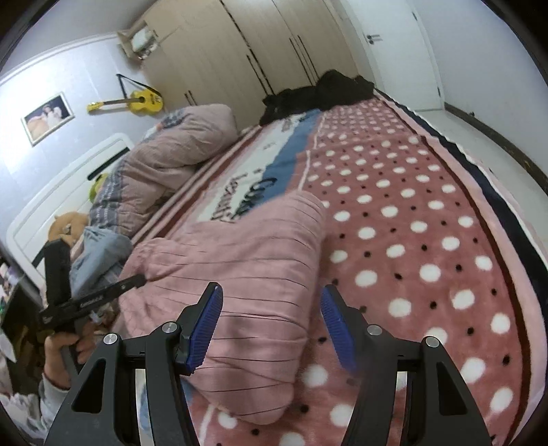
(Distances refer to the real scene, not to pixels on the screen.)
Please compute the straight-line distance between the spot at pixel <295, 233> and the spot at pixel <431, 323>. approx. 135 millimetres
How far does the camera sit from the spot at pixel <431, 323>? approx. 114 millimetres
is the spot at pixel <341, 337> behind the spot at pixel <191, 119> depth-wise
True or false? false
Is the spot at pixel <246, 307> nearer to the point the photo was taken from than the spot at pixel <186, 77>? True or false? true
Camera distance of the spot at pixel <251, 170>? approx. 555 millimetres
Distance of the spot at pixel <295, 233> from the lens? approx. 173 millimetres
